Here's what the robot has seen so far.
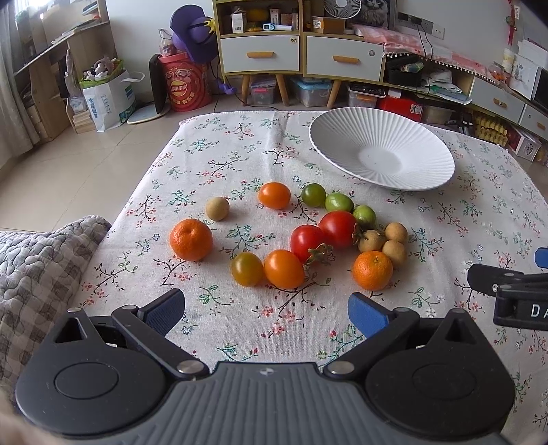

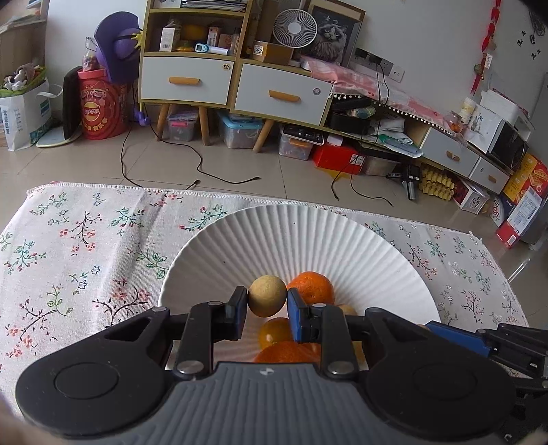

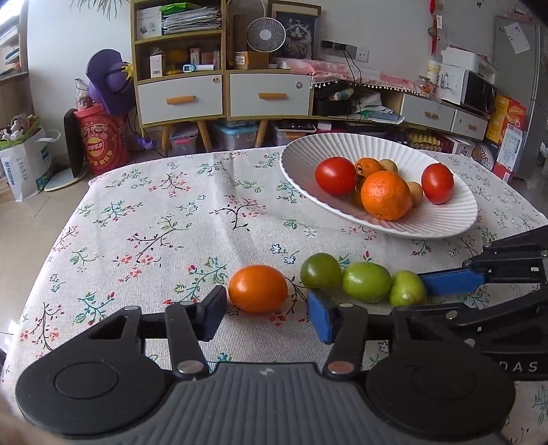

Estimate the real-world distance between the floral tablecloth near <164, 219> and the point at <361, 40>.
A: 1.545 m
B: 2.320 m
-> A
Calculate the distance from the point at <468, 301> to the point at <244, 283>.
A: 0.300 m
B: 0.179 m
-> B
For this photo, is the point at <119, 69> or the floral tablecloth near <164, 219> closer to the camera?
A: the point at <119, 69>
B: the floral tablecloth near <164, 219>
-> B
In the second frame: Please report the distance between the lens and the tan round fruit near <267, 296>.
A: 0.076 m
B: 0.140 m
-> B
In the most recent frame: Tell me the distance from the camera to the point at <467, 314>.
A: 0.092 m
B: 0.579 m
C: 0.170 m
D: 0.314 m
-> A
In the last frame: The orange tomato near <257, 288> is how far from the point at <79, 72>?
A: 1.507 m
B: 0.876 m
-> A
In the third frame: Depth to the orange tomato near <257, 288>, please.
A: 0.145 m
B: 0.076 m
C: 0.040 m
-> A
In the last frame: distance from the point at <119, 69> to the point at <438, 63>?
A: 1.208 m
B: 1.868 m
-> B
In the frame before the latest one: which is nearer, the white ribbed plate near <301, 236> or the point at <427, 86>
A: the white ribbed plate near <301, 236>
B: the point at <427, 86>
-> A
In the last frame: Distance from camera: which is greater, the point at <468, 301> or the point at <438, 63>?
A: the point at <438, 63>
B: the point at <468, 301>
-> A
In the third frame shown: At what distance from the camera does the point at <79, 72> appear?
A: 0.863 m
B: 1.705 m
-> A
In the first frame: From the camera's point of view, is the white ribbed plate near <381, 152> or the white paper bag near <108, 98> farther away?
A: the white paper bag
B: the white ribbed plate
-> A
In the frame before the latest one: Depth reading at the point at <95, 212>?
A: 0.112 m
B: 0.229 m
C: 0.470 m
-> B
